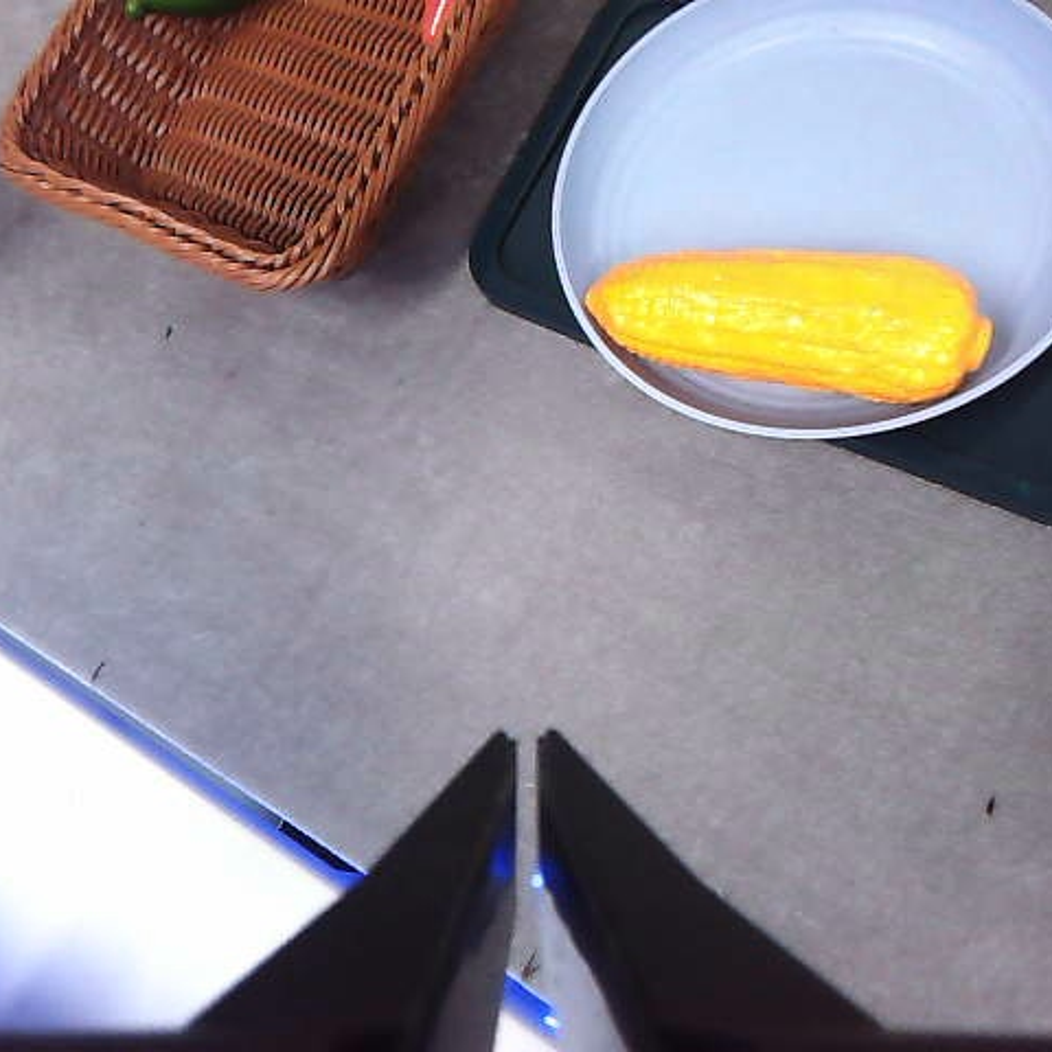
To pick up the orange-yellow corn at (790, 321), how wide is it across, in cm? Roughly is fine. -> About 5 cm.
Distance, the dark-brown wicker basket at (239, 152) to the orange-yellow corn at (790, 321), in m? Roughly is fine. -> About 0.28 m.
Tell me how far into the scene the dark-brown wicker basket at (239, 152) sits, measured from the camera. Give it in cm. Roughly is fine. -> About 47 cm.
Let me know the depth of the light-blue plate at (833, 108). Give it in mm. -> About 396 mm.
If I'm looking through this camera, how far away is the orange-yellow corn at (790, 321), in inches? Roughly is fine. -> About 13 in.
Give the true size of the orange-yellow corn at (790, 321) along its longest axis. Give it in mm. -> About 140 mm.
